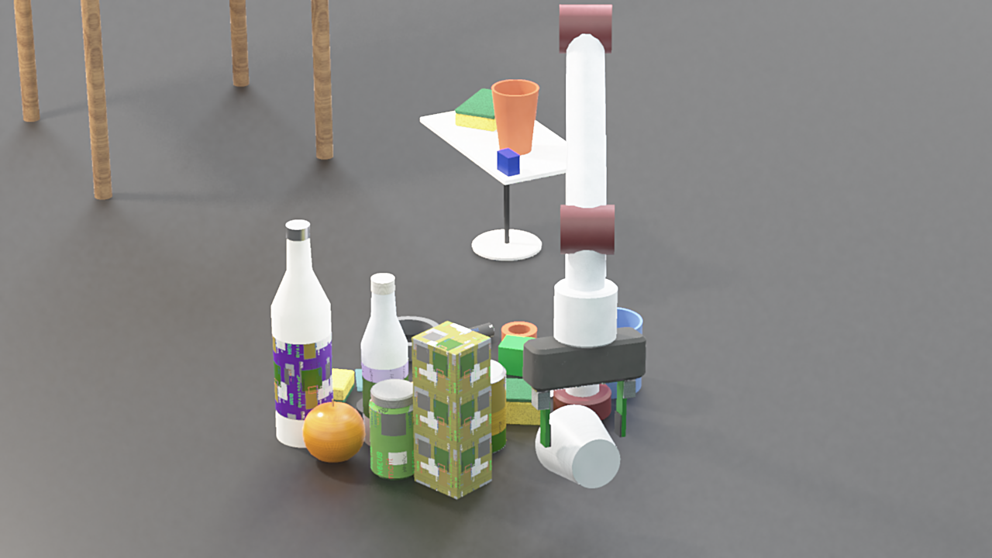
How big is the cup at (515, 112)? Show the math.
True size ≈ 10.8 cm
Endpoints: (515, 80), (515, 151)
Size in the image = 151 − 80 = 71 px
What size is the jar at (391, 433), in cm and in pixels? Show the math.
True size ≈ 12.8 cm
Endpoints: (390, 380), (392, 480)
Size in the image = √((392 − 390)² + (480 − 380)²) = 100 px
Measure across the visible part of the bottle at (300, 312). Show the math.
True size ≈ 26.7 cm
Endpoints: (297, 220), (305, 418)
Size in the image = √((305 − 297)² + (418 − 220)²) = 198 px
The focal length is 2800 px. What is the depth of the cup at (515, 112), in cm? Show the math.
Depth = focal length × true size ÷ size in the image = 2800 × 10.8 ÷ 71 = 425.9 cm
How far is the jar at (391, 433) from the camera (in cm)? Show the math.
Depth = focal length × true size ÷ size in the image = 2800 × 12.8 ÷ 100 = 358.4 cm
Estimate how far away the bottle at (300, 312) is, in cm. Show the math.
Depth = focal length × true size ÷ size in the image = 2800 × 26.7 ÷ 198 = 377.6 cm
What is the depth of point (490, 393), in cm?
352.0
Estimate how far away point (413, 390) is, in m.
3.52
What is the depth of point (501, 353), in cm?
384.0
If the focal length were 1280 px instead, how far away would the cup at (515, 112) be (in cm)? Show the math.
Depth = focal length × true size ÷ size in the image = 1280 × 10.8 ÷ 71 = 194.7 cm
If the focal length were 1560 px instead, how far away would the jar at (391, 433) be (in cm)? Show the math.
Depth = focal length × true size ÷ size in the image = 1560 × 12.8 ÷ 100 = 199.7 cm
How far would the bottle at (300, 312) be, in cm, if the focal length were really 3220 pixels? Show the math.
Depth = focal length × true size ÷ size in the image = 3220 × 26.7 ÷ 198 = 434.2 cm
